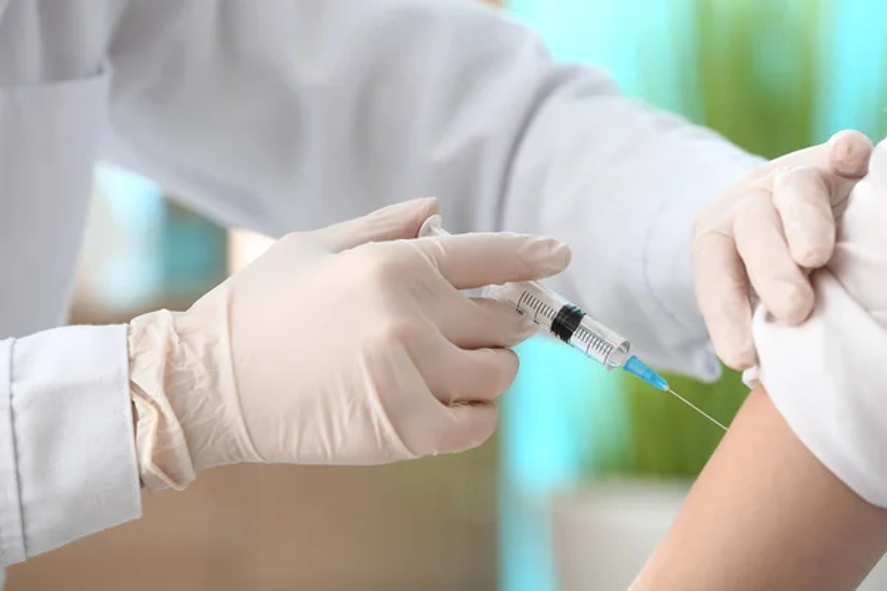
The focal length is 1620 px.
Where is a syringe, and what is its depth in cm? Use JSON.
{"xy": [569, 324], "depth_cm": 65.2}
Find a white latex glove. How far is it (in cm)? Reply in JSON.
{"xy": [337, 350], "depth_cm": 63.6}
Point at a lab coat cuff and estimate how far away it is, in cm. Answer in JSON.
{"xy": [73, 435], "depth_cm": 63.4}
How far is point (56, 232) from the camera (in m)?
0.847
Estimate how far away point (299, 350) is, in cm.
64.0
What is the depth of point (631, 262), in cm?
82.4
